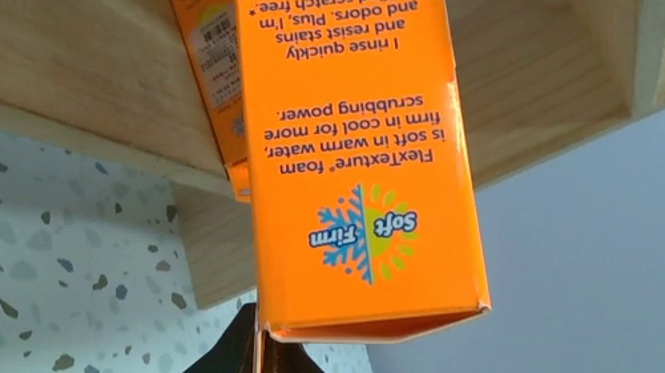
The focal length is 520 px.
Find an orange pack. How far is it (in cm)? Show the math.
Position in the image: (370, 256)
Edges: (247, 129), (461, 114)
Size in pixels = √((461 - 247)² + (129 - 114)²) = 215 px
Physical size ≈ 3.8 cm
Depth = focal length · physical size / size in pixels = 520 · 3.8 / 215 = 9.2 cm
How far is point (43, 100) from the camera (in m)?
0.188
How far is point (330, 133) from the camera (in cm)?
9.2
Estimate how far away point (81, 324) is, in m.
0.414
